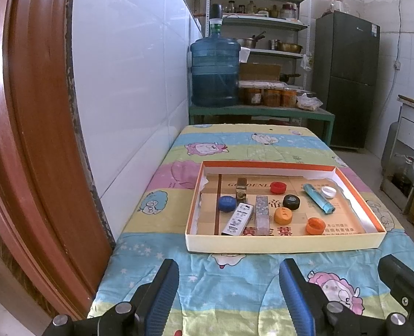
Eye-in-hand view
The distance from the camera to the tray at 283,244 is 26.7 cm.
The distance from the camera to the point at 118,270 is 26.0 cm.
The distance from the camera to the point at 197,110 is 116.7 cm.
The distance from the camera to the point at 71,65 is 20.0 cm.
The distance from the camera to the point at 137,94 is 41.4 cm.
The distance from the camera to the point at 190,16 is 105.2 cm.
